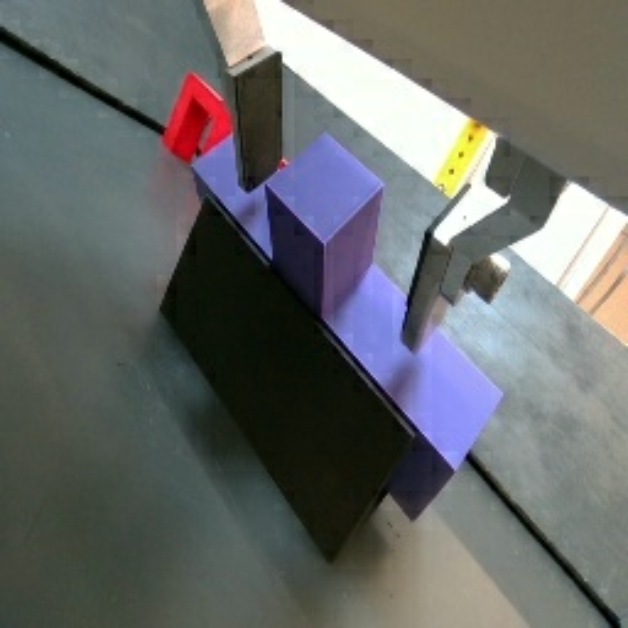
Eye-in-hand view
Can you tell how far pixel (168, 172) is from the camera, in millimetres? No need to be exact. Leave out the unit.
362

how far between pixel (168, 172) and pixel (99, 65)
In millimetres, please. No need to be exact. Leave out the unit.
118

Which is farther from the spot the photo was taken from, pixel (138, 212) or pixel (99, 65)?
pixel (99, 65)

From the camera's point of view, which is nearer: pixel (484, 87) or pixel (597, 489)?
pixel (484, 87)

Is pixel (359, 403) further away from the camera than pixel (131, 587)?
yep

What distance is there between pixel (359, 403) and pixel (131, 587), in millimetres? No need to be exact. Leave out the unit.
82

